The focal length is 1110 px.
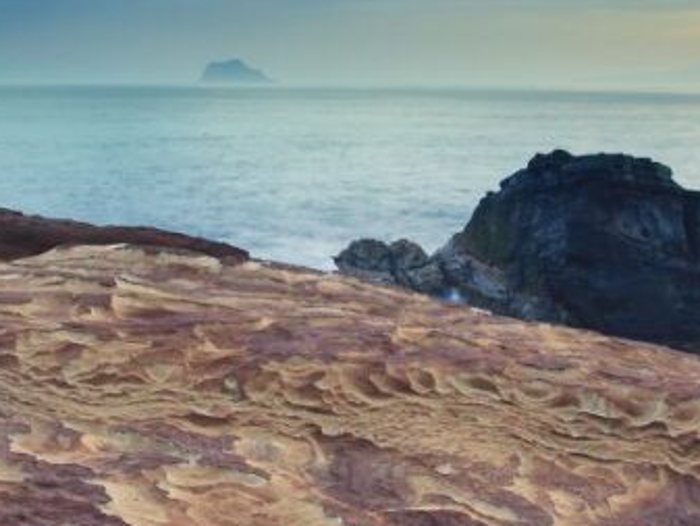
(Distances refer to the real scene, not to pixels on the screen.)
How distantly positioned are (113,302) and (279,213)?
140 feet

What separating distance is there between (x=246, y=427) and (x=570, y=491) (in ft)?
6.96

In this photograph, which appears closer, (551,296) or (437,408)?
(437,408)

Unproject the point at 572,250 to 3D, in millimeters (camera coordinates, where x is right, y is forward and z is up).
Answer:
(5386, 27145, 300)

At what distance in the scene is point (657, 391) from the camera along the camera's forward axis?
8.06 metres

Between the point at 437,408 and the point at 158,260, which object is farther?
the point at 158,260

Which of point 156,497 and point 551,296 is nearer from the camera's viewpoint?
point 156,497

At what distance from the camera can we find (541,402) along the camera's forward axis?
25.9 ft

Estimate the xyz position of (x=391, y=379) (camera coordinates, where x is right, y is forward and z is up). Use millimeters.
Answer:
(293, 7964, -833)

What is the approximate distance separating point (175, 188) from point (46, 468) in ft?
187

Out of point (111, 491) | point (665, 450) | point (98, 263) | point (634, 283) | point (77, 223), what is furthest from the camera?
point (634, 283)

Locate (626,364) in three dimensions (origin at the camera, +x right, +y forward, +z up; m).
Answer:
(2.15, 8.75, -0.80)

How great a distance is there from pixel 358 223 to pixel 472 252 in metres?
18.2

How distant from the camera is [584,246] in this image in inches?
1065

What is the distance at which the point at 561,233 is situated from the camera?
2742 cm

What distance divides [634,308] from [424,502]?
830 inches

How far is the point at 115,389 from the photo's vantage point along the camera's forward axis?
7.70 metres

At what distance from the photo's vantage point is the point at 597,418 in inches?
305

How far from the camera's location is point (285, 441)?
722 centimetres

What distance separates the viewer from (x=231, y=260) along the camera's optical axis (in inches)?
470

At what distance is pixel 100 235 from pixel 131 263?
513cm

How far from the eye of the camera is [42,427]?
7.13 m

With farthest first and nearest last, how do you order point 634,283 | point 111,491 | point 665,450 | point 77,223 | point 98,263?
point 634,283
point 77,223
point 98,263
point 665,450
point 111,491
